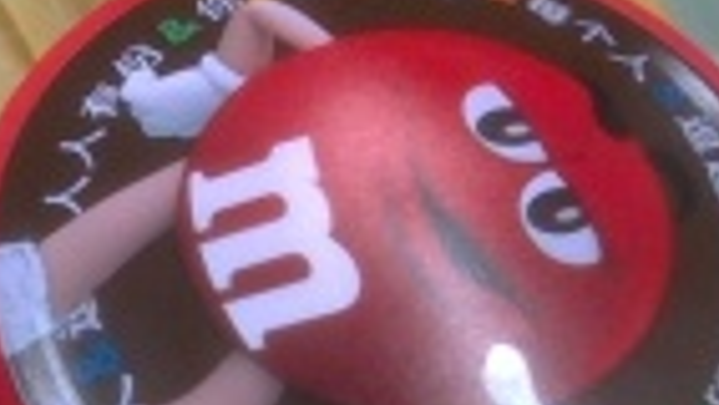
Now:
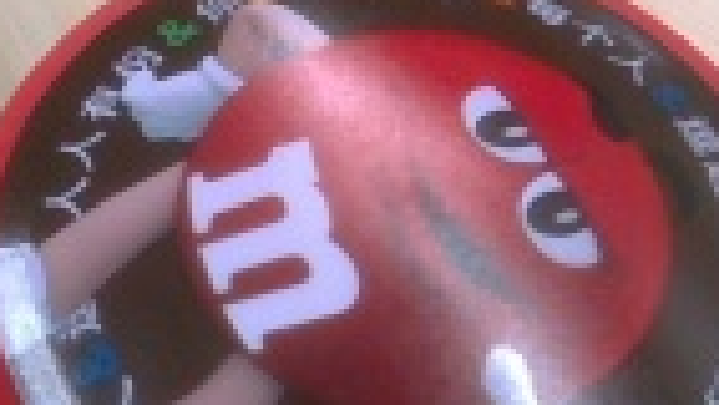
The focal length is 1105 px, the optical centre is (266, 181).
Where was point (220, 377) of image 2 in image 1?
moved
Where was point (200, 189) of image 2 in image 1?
moved
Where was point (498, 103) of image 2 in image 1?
moved
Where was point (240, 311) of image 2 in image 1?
moved
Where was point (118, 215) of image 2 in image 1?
moved
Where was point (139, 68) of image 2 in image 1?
moved
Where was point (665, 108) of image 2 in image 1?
on the gripper
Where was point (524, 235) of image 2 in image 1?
moved
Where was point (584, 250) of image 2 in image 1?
moved
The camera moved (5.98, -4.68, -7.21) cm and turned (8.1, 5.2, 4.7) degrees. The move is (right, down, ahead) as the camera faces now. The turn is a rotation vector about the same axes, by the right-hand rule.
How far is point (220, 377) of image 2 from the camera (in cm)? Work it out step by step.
Same point in image 1: it moved, so can't triangulate
Depth ≈ 7.4 cm
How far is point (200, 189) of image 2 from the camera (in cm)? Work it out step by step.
Same point in image 1: it moved, so can't triangulate
Depth ≈ 8.2 cm
